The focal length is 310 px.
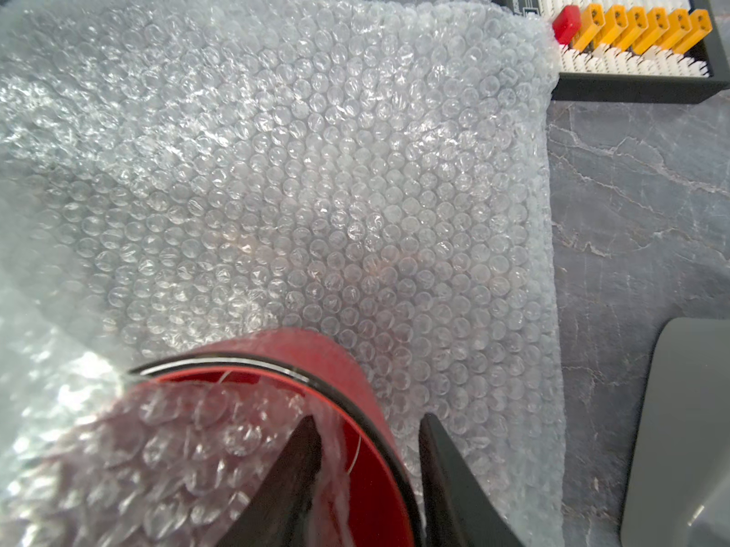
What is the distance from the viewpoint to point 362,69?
18.2cm

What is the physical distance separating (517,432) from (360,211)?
13.6 cm

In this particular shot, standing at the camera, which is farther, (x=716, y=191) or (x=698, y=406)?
(x=716, y=191)

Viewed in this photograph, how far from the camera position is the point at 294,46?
0.18m

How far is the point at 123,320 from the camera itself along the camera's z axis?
0.15 m

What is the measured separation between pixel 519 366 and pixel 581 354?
3.7 centimetres

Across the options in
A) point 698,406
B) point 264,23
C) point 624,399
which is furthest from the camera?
point 264,23

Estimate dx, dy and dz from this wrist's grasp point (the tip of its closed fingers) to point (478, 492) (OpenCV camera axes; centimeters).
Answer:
(2.1, -0.5, -3.1)

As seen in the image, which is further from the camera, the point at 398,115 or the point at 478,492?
the point at 398,115

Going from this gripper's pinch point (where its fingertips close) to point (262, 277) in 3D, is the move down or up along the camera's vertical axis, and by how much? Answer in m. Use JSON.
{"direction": "up", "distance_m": 0.047}

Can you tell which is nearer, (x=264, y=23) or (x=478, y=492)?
(x=478, y=492)

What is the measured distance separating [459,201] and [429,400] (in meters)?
0.10

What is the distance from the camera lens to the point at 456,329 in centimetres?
16.4

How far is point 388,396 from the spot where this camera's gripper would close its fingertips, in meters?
0.06

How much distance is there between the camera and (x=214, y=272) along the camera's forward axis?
0.16m

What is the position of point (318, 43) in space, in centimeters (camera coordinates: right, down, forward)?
(-2.8, -13.1, 18.4)

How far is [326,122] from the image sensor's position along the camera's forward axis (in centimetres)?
17.8

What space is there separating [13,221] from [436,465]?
0.22 metres

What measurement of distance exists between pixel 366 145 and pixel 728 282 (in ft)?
0.76

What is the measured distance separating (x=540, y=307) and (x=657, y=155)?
13.1 cm

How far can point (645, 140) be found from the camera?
0.20 meters

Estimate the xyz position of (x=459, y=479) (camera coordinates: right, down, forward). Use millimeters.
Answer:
(21, 43, 69)

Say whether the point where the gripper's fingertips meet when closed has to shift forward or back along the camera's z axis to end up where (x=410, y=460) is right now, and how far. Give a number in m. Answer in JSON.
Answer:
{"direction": "forward", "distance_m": 0.056}

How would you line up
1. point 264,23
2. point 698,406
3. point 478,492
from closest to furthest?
point 478,492
point 698,406
point 264,23

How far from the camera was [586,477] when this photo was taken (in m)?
0.16

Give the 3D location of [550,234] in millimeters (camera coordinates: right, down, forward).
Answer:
(110, -21, 177)

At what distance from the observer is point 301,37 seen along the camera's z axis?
0.18 meters
